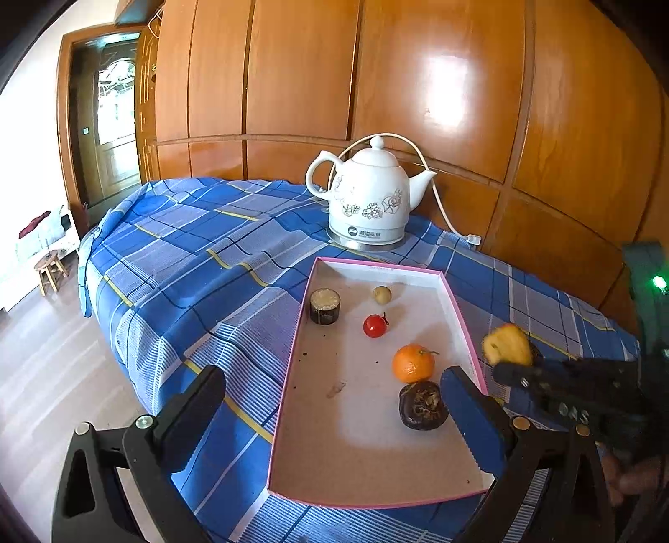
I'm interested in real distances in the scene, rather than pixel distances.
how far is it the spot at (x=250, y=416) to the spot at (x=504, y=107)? roughly 66.0 centimeters
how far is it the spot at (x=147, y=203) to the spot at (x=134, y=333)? roughly 56.3 centimeters
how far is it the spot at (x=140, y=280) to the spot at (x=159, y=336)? roughly 15.4 centimeters
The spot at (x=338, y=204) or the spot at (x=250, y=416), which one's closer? the spot at (x=250, y=416)
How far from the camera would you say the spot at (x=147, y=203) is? roughly 60.2 centimeters
